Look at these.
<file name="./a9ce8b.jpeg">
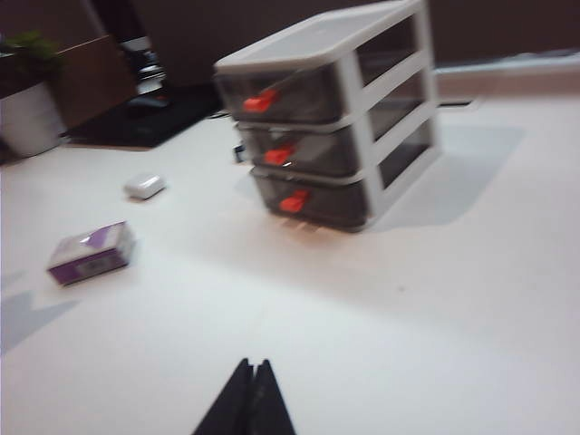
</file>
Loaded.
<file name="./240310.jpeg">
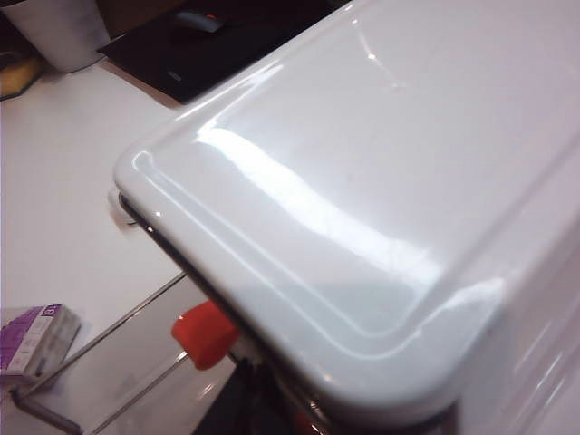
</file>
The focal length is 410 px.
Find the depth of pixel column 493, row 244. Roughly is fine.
0.08 m

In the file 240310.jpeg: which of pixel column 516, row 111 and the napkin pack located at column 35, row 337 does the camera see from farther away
The napkin pack located at column 35, row 337

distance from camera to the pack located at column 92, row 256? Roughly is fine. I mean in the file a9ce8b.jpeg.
0.42 m

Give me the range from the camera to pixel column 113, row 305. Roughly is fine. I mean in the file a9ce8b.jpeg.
0.38 m

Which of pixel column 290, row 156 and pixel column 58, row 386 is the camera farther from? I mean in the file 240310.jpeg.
Pixel column 58, row 386

